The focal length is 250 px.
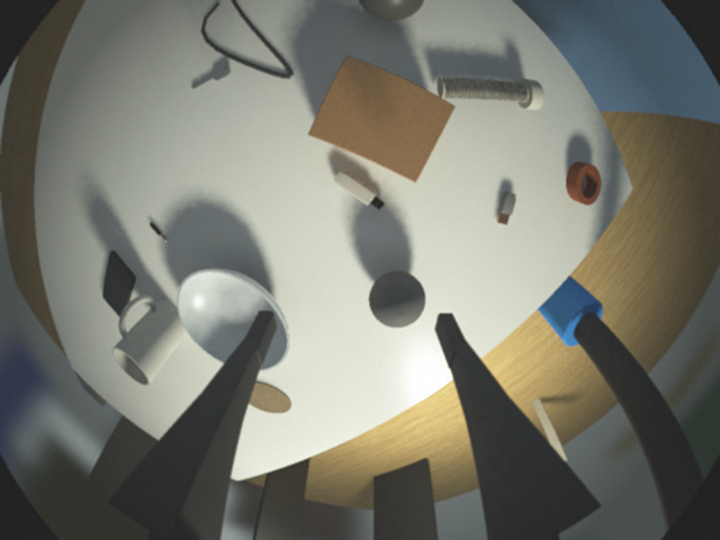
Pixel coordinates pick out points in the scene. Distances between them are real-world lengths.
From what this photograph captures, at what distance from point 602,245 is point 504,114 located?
1322 millimetres

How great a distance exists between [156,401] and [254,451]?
0.308m

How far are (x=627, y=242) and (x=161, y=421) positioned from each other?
2310mm

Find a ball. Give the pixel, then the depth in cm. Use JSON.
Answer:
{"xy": [397, 299], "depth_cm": 21.7}

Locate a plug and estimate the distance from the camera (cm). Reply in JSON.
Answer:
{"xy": [358, 189], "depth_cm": 21.3}

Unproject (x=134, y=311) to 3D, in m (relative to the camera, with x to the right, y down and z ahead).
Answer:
(-0.396, 0.072, 0.311)

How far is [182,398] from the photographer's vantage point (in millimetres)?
426

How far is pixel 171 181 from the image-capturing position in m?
0.218

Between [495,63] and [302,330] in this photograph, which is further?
[302,330]

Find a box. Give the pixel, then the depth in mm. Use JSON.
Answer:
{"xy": [381, 117], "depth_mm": 147}

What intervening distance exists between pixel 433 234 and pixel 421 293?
6.2cm

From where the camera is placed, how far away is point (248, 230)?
24.5 centimetres

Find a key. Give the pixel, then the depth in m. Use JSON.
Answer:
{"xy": [215, 73], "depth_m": 0.165}

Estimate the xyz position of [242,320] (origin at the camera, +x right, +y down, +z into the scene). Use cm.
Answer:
(-15.2, 6.5, 29.6)

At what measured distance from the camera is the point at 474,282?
26.7 centimetres

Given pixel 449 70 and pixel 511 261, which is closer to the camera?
pixel 449 70

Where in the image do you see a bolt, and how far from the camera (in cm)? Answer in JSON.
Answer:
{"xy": [493, 90], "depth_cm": 15.6}

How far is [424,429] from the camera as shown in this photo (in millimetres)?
1557

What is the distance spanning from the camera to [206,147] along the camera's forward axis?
0.204 m

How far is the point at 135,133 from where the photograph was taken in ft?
0.611

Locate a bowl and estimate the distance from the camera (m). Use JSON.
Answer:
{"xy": [228, 313], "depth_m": 0.292}

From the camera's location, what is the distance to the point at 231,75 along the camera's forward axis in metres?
0.171
